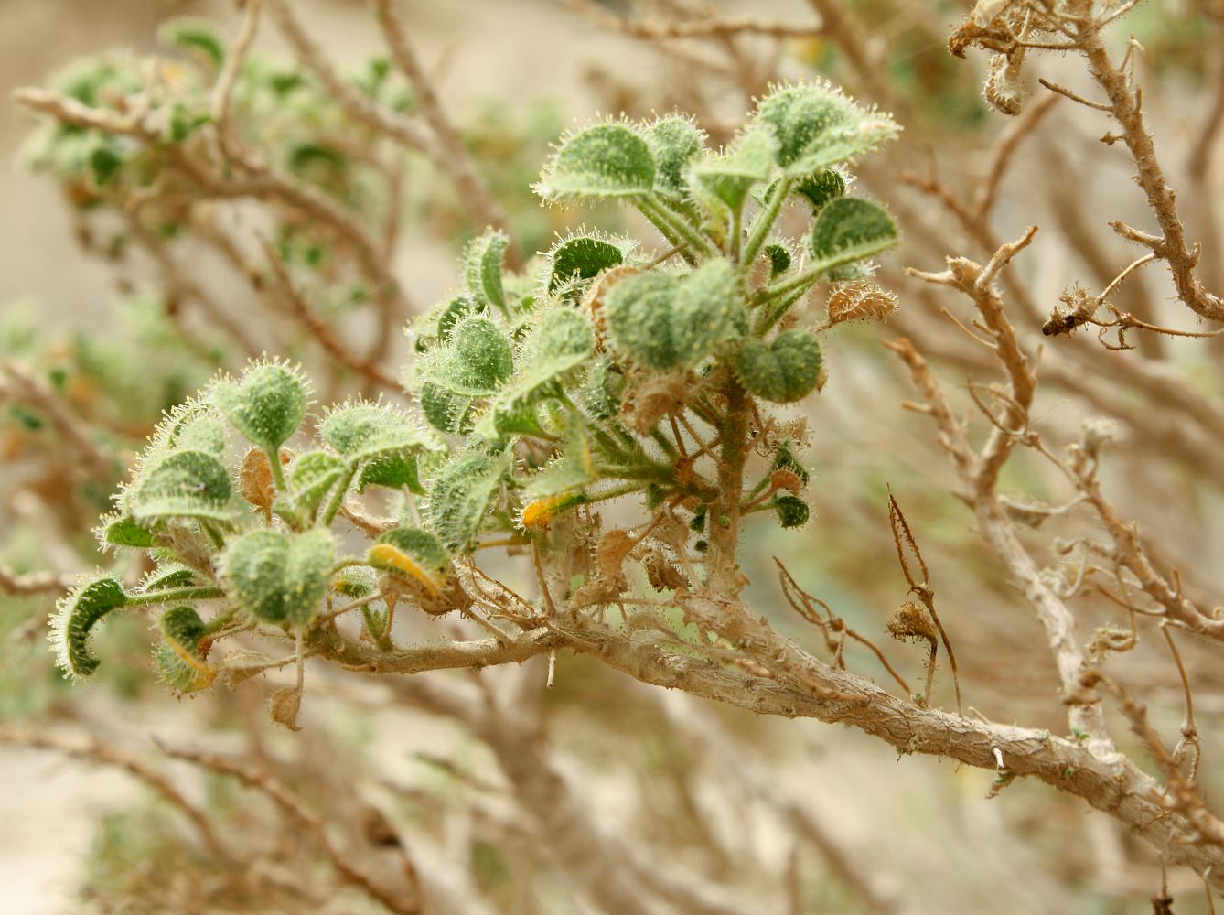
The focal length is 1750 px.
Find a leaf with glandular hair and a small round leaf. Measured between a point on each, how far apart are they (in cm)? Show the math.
Leaf with glandular hair: at (821, 126), depth ≈ 18.0 cm
Small round leaf: at (598, 166), depth ≈ 18.2 cm
Gap in the image plane ≈ 2.3 cm
Depth gap = 18.2 - 18.0 = 0.2 cm
Distance = sqrt(gap in the image plane^2 + depth gap^2) = sqrt(2.3^2 + 0.2^2) = 2.3 cm
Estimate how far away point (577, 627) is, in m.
0.202
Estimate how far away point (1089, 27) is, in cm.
19.3
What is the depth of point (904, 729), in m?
0.199
